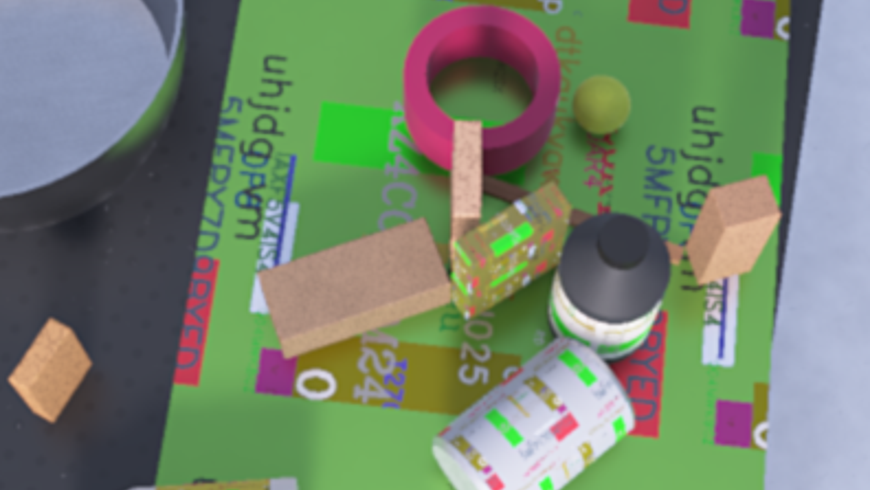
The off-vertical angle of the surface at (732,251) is 0°.
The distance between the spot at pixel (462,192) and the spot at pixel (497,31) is 161 mm.
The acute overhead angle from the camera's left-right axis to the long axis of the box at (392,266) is 20°.
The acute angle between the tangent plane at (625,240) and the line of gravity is 90°.
